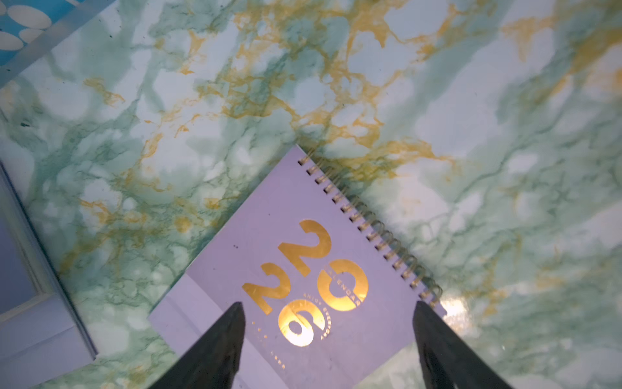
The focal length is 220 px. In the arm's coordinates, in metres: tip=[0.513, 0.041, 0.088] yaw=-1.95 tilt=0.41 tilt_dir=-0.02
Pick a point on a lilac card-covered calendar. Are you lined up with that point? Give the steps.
Lilac card-covered calendar: at (303, 255)
Spot straight below the gripper: (337, 257)
Gap right in the picture ≈ -0.026 m
Gap up in the picture ≈ -0.001 m
Picture right, in the arm's axes = (cos(yaw), sin(yaw)) = (cos(-1.95), sin(-1.95)) = (-0.370, -0.929)
Picture up, in the arm's axes = (-sin(yaw), cos(yaw)) = (0.929, -0.370)
Move = gap right · picture right + gap up · picture up = -0.026 · (-0.370, -0.929) + (-0.001) · (0.929, -0.370) = (0.009, 0.025) m
Goal = tip + move = (0.513, 0.041) + (0.009, 0.025) = (0.522, 0.066) m
Length of the move = √(0.009² + 0.025²) = 0.027 m
Lined up (within 0.02 m)? 0.027 ≥ 0.02, so no
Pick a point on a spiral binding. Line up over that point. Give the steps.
Spiral binding: at (398, 252)
Spot straight below the gripper: (337, 257)
Gap right in the picture ≈ 0.043 m
Gap up in the picture ≈ 0.004 m
Picture right, in the arm's axes = (cos(yaw), sin(yaw)) = (cos(-1.95), sin(-1.95)) = (-0.370, -0.929)
Picture up, in the arm's axes = (-sin(yaw), cos(yaw)) = (0.929, -0.370)
Move = gap right · picture right + gap up · picture up = 0.043 · (-0.370, -0.929) + 0.004 · (0.929, -0.370) = (-0.012, -0.041) m
Goal = tip + move = (0.513, 0.041) + (-0.012, -0.041) = (0.501, 0.000) m
Length of the move = √((-0.012)² + (-0.041)²) = 0.043 m
Lined up before moving (within 0.02 m)? 0.043 ≥ 0.02, so no
